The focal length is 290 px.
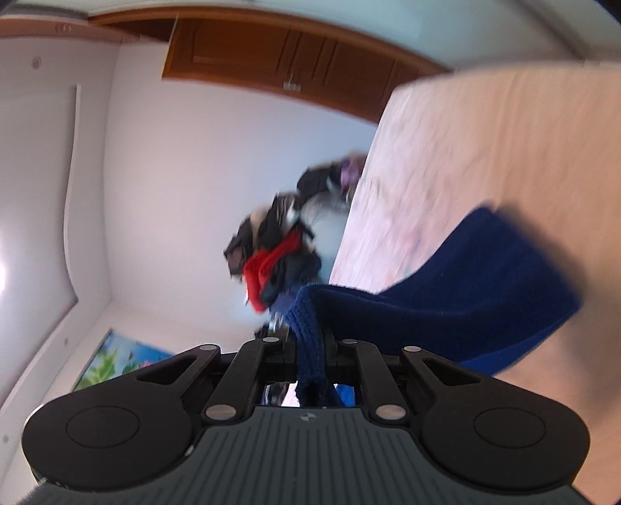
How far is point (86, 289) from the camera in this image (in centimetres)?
259.9

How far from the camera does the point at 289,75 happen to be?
1940 millimetres

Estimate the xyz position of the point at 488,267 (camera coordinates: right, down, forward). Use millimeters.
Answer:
(109, 5, 150)

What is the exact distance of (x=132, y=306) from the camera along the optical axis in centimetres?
319.8

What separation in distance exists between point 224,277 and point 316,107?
6.033 ft

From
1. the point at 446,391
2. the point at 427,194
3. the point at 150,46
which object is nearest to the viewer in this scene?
the point at 446,391

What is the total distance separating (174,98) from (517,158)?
2.652 metres

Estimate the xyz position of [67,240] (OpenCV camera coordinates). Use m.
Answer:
(-2.364, -0.193, 2.132)

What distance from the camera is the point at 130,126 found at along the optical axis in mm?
2152

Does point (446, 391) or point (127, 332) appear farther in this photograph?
point (127, 332)

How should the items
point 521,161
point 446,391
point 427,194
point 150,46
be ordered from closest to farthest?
point 446,391 < point 521,161 < point 427,194 < point 150,46

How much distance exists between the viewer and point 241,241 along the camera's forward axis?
2137 mm

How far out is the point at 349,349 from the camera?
0.095m

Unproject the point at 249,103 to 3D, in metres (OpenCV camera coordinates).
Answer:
(-0.466, -1.269, 2.082)

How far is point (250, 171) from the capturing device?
2.356m

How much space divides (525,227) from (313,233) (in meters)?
1.906

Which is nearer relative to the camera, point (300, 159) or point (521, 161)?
point (521, 161)

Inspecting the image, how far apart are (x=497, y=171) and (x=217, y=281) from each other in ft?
9.681

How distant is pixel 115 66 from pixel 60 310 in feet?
8.277

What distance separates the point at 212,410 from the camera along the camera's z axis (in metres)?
0.057

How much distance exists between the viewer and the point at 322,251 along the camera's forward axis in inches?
79.50

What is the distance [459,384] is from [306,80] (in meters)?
2.372

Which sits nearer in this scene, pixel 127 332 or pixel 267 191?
pixel 267 191
